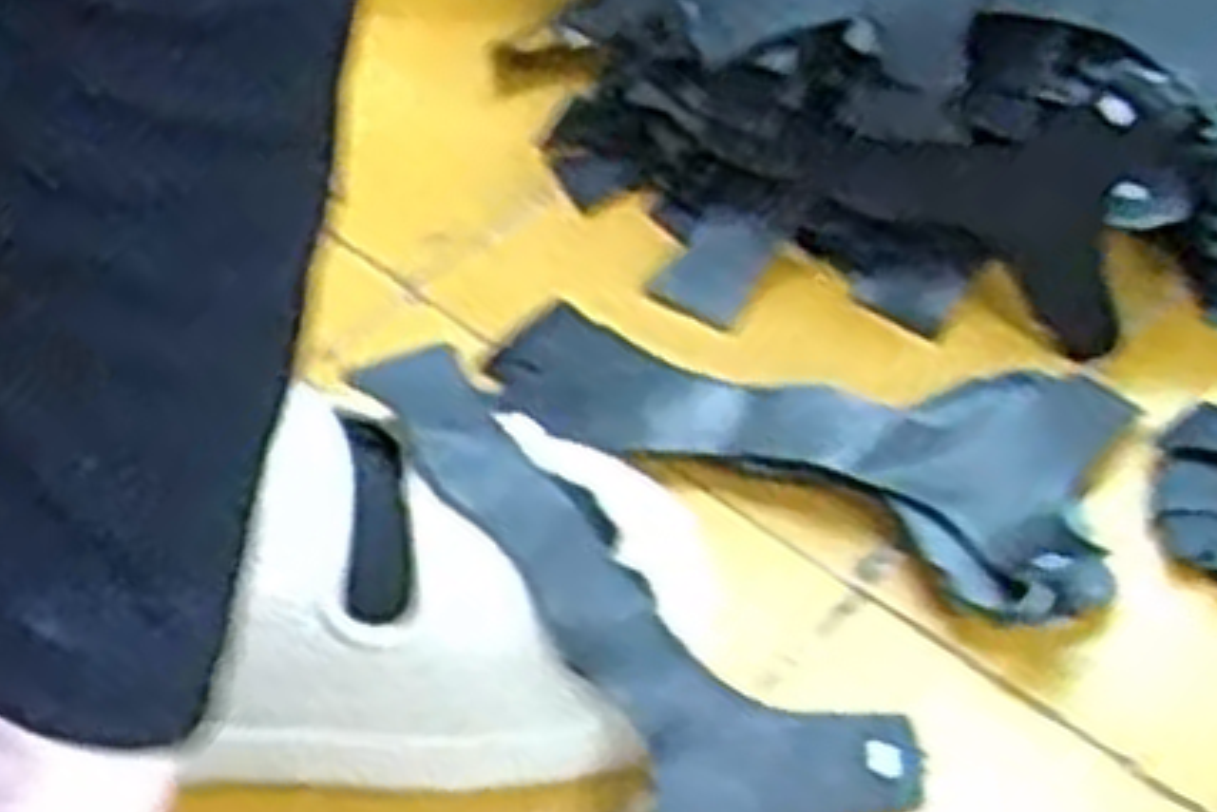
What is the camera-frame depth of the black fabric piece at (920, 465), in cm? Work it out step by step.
Opposite edges: (484, 369), (1110, 457)
Actual size across the line of sight ≈ 20.2 cm
Size in pixels = √((1110 − 484)² + (457 − 369)²) = 632 px
Focal length ≈ 1890 px
Depth = focal length × actual size ÷ size in pixels = 1890 × 20.2 ÷ 632 = 60.4 cm
